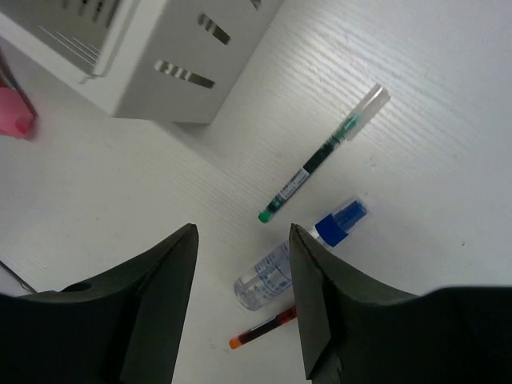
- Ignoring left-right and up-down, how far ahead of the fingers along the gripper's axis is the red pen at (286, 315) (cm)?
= 1.4
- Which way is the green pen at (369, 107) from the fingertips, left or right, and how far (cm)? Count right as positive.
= 9.2
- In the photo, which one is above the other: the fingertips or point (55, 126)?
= Point (55, 126).
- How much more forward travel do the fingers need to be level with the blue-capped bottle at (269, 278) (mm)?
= 29
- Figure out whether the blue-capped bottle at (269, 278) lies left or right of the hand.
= right
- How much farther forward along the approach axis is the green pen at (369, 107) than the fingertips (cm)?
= 12.3
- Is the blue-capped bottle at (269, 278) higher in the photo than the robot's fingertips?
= No.
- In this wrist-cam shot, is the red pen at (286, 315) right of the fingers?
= Yes.
